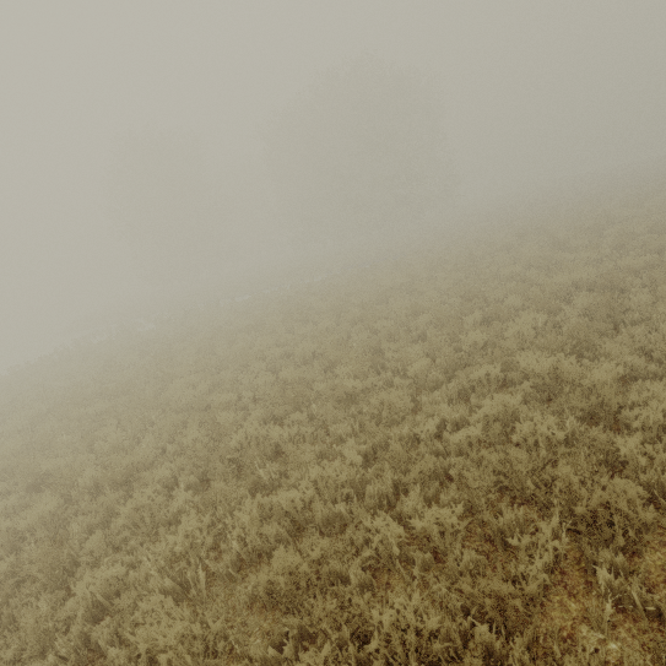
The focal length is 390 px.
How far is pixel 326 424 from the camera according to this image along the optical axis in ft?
24.9

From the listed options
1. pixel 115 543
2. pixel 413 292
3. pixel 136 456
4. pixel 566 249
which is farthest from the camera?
pixel 566 249

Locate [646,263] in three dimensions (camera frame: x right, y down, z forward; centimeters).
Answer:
(849, -192, 1045)

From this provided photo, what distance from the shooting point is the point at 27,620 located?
14.5 feet

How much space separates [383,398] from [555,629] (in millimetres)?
4146

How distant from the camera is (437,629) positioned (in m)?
3.52

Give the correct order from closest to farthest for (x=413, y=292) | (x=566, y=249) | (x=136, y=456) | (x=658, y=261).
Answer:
(x=136, y=456) → (x=658, y=261) → (x=413, y=292) → (x=566, y=249)

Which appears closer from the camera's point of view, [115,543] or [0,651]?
[0,651]

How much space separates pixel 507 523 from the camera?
4182mm

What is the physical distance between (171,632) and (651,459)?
5554 mm

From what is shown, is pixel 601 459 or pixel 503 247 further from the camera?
pixel 503 247

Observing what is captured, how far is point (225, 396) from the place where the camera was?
899cm

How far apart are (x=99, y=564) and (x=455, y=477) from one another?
16.3 feet

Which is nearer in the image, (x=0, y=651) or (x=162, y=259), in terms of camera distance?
(x=0, y=651)

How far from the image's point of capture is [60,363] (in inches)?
759

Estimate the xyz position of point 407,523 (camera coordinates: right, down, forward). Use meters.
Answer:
(0.89, 2.22, 4.76)

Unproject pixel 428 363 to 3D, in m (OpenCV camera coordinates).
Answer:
(1.94, 0.59, 7.98)

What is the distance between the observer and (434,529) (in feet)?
13.5

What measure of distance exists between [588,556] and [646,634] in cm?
80

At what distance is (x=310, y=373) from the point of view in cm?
926
